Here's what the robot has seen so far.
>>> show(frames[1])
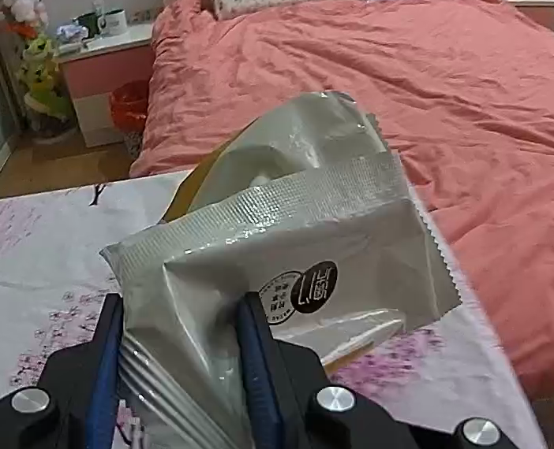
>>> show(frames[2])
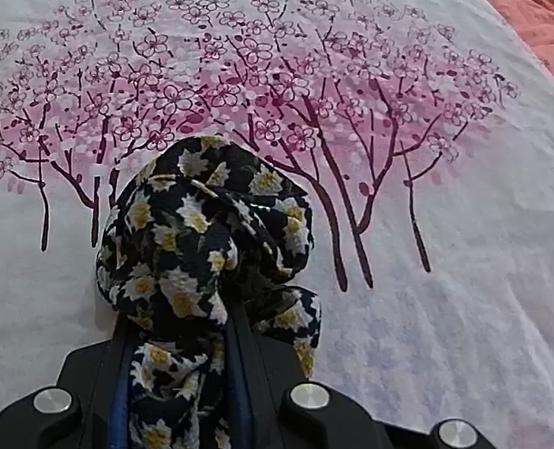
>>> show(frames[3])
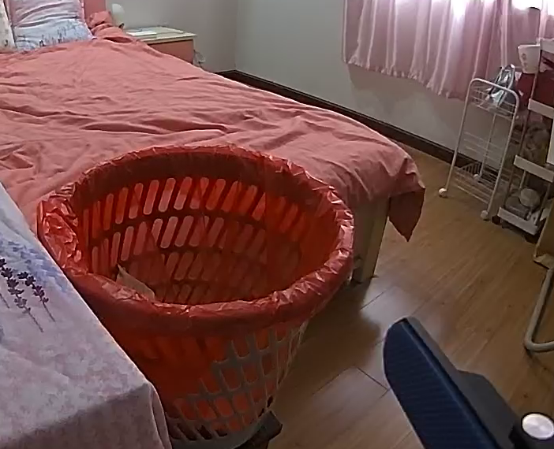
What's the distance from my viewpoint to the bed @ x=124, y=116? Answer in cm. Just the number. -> 129.9
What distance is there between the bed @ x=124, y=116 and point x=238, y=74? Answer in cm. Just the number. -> 222.3
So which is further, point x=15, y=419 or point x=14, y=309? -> point x=14, y=309
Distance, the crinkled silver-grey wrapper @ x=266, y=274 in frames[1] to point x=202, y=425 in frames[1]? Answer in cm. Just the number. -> 3.8
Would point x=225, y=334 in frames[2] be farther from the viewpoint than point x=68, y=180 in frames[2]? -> no
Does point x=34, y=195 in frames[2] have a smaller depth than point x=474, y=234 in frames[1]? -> yes
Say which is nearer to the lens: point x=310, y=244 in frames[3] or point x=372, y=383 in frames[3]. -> point x=310, y=244 in frames[3]
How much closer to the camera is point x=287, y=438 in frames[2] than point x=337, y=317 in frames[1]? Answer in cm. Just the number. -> 6.0
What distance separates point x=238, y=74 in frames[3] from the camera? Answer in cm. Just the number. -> 337.9
